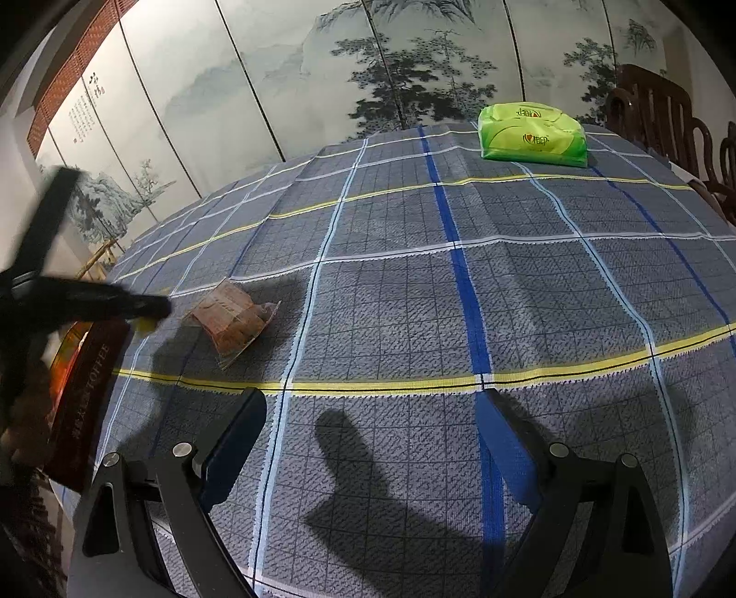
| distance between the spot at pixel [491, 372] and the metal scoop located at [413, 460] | metal scoop not found |
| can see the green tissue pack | yes |
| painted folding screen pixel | [368, 69] |
